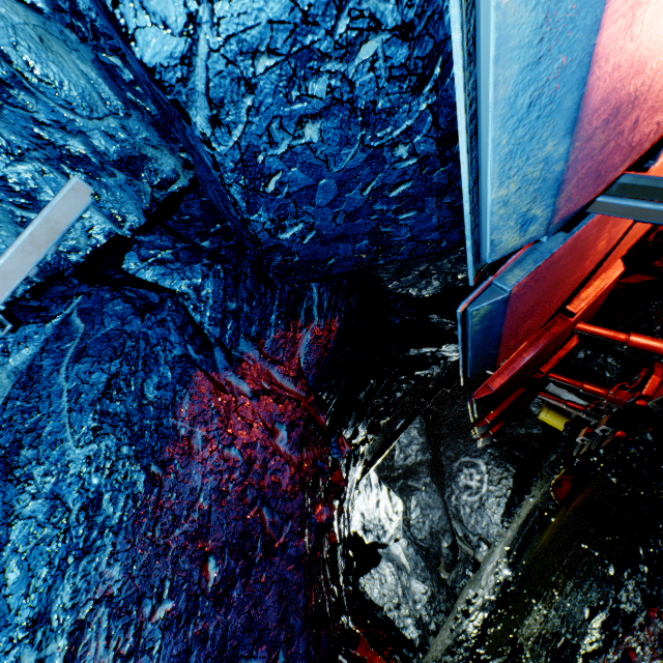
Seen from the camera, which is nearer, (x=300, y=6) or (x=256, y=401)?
(x=300, y=6)

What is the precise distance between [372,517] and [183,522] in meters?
9.55

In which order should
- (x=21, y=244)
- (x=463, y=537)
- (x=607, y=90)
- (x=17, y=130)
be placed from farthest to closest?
(x=463, y=537) > (x=21, y=244) > (x=17, y=130) > (x=607, y=90)

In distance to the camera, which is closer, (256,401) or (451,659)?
(256,401)

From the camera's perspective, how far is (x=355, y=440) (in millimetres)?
5207

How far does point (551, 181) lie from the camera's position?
1.35m

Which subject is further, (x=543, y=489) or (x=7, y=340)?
(x=543, y=489)

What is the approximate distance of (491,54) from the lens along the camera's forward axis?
2.91 feet

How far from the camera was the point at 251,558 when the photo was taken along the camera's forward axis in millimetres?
1797

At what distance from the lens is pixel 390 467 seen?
16.3 m

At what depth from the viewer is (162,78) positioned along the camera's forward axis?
84cm

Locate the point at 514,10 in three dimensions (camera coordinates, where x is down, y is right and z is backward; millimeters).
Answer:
(-790, 450, -816)

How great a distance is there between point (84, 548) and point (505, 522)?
590 inches

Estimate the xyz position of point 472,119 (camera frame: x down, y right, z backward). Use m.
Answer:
(-0.66, 0.44, -1.04)

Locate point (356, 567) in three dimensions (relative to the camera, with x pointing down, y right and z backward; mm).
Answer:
(8331, 897, -11719)

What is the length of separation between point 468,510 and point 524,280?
15064mm

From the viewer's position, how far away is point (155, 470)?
154 cm

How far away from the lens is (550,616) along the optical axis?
5289mm

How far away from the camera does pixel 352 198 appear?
4.32ft

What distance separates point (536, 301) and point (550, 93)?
243cm

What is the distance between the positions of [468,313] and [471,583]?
1362 cm

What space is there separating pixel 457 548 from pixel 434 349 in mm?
13255

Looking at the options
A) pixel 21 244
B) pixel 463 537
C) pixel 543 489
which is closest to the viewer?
pixel 21 244
